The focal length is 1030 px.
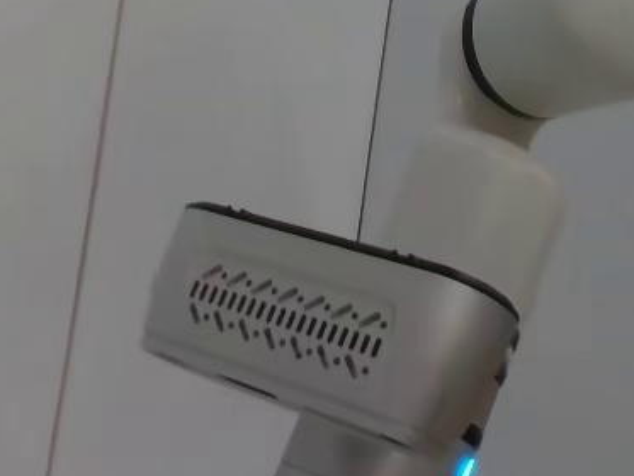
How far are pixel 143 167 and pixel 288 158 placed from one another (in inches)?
7.78

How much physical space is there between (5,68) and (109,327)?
19.1 centimetres

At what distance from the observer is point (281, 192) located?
89.1 centimetres

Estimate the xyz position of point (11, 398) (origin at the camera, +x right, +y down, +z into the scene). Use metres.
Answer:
(-0.184, 0.097, 0.632)

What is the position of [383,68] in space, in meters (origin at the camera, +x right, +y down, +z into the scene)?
(0.066, -0.169, 1.038)

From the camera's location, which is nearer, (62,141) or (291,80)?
(62,141)

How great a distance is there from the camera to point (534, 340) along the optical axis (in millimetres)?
957

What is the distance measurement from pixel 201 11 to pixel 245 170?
0.445 ft

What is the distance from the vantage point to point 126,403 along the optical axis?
0.73m

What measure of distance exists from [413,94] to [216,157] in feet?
0.96

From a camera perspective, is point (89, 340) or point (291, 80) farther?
point (291, 80)

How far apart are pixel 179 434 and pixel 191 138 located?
0.22 m

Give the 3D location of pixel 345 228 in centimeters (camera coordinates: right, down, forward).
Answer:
(2.8, -0.9, 100.5)

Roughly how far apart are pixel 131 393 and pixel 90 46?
24.1cm

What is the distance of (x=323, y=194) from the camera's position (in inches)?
37.80

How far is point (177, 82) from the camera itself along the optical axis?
745mm

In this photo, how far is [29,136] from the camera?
24.54 inches

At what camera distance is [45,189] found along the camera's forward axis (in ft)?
2.10

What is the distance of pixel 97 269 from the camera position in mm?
690

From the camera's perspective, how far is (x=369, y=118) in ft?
3.37

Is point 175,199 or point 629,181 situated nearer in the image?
point 175,199
